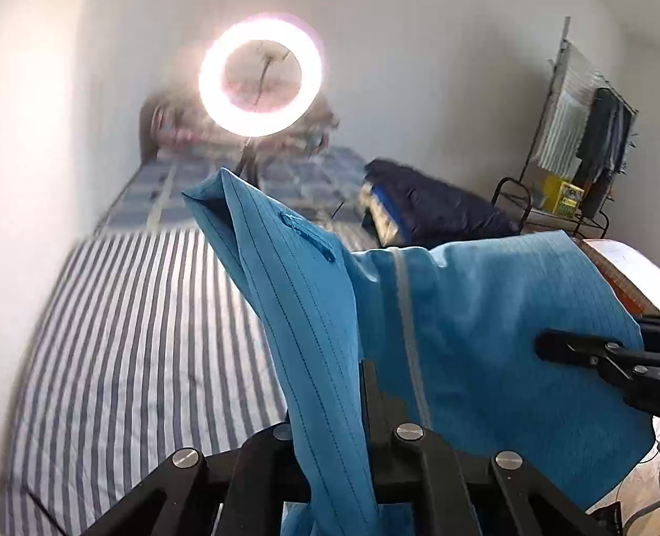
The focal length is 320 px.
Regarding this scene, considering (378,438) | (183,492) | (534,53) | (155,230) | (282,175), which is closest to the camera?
(183,492)

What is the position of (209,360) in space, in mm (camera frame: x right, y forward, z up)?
(-168, 412, -125)

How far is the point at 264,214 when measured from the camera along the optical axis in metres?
0.10

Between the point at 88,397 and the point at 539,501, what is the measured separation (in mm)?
456

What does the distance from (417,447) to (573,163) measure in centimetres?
284.5

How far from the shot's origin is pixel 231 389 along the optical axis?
0.38 m

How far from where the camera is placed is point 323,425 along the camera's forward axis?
6.8 cm

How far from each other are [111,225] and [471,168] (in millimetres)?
2353

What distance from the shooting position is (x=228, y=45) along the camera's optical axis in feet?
1.82

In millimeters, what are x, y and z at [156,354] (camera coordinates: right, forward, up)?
(-245, 397, -117)

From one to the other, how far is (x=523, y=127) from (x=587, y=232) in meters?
1.28

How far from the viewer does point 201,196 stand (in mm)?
113

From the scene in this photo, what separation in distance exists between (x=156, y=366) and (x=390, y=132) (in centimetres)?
198.0

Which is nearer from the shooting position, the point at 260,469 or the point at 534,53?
the point at 260,469

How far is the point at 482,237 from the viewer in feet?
2.12

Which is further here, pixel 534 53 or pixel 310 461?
pixel 534 53

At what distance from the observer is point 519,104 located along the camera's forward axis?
77.60 inches

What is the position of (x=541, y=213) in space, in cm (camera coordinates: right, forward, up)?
(161.0, 207.4, 44.6)

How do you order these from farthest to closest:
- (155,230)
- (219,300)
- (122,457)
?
(155,230)
(219,300)
(122,457)

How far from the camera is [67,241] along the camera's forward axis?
528 mm

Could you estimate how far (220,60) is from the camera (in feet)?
1.86

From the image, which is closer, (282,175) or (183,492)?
(183,492)

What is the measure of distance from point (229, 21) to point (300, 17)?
538 millimetres
